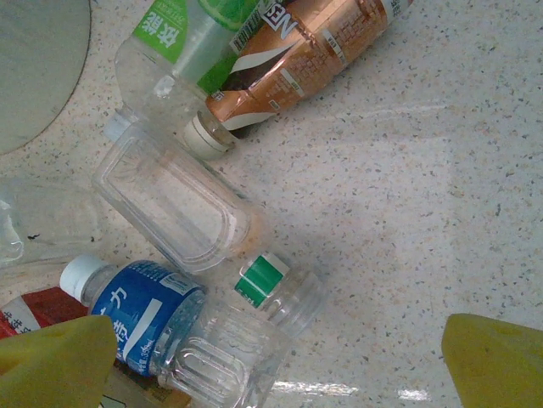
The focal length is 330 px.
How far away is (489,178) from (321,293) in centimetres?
13.4

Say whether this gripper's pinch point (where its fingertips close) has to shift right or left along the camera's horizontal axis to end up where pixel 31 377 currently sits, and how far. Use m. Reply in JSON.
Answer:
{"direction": "left", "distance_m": 0.047}

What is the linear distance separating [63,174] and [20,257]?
107 mm

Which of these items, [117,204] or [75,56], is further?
[75,56]

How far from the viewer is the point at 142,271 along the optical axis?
0.213 meters

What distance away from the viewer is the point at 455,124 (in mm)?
220

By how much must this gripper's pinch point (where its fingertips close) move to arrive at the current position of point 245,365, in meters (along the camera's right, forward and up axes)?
(-0.017, 0.092, -0.054)

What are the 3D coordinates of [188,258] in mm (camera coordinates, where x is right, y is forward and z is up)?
(-49, 195, -30)

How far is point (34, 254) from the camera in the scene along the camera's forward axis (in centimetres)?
20.0

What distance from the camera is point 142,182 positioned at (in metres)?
0.202

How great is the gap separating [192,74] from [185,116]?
0.028 metres

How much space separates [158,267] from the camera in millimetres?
223

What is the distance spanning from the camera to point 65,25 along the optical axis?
0.847ft

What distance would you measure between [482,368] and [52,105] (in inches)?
12.77

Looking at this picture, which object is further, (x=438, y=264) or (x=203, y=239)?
(x=438, y=264)

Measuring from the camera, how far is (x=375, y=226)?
22.8cm

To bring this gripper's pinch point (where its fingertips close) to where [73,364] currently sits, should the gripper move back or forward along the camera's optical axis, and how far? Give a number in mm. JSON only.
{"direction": "back", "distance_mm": 18}

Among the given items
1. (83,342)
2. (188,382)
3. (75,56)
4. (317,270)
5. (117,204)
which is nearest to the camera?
(83,342)

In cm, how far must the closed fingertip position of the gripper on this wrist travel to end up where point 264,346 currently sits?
12.2

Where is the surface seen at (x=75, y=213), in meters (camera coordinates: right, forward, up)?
(-0.143, 0.238, -0.005)

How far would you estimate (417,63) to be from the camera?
225 millimetres

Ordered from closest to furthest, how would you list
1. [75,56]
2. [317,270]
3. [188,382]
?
[188,382] → [317,270] → [75,56]

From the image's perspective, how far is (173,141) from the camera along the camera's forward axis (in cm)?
21.2

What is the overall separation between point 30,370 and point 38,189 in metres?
0.187

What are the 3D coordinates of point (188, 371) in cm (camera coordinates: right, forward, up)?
(-4.8, 19.0, -9.5)

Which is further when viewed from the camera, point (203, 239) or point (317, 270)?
point (317, 270)

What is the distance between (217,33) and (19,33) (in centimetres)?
14.2
